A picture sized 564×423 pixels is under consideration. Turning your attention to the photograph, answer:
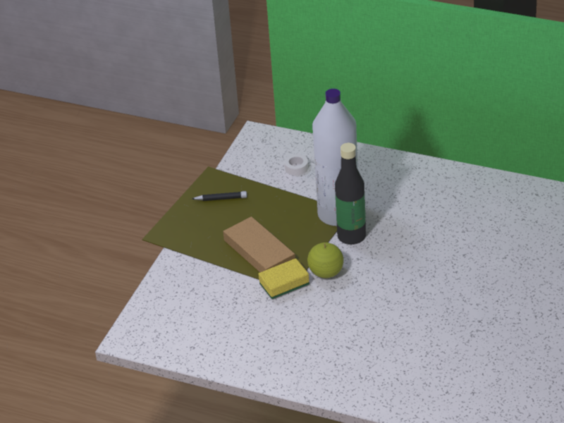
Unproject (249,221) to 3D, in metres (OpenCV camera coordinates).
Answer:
(-0.068, 0.021, 3.441)

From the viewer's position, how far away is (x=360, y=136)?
3.901m

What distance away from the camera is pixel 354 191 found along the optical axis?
10.902 ft

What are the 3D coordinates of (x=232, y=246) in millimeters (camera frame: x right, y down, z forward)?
(-103, 72, 3419)

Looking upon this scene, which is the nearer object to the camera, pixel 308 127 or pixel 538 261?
pixel 538 261

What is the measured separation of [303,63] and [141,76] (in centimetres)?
99.6

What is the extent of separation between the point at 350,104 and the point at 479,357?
907 millimetres

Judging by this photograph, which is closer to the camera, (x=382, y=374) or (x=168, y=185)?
(x=382, y=374)

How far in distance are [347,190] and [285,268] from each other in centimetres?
20.0

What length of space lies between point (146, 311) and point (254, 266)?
9.54 inches

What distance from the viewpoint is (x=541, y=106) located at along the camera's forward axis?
11.971 feet

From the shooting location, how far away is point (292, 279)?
3294mm

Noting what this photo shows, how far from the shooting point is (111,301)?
4.230 metres

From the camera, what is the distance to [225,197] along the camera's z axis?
11.594 feet

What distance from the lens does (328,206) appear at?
3427 millimetres

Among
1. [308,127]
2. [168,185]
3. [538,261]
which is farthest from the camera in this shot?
[168,185]

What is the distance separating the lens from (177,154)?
467.8 centimetres

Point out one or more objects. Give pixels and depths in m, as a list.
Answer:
- box (257, 244): 3.384 m
